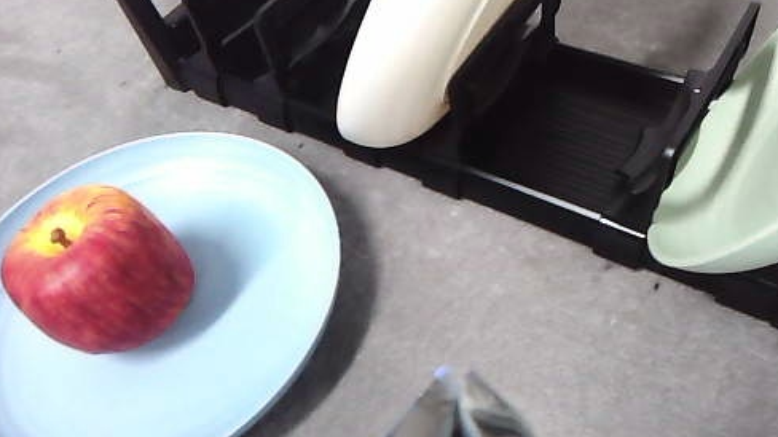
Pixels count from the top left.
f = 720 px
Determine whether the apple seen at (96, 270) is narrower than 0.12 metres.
yep
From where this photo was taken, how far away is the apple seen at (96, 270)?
11.8 inches
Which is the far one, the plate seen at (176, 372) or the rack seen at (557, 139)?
the rack
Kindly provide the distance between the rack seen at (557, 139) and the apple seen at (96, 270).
9.2 inches
